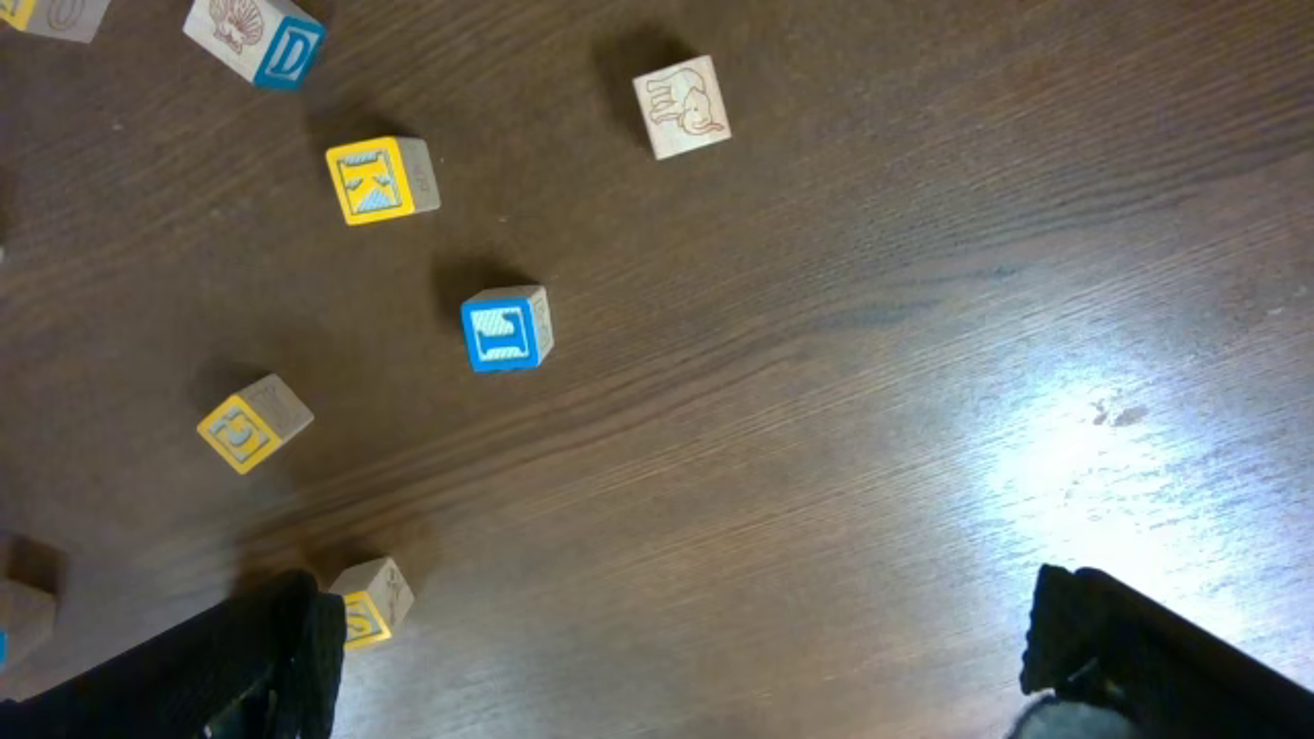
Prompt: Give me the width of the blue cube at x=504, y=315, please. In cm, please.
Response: Looks like 3.7 centimeters.

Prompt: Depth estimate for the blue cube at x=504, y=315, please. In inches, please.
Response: 11.0 inches, roughly.

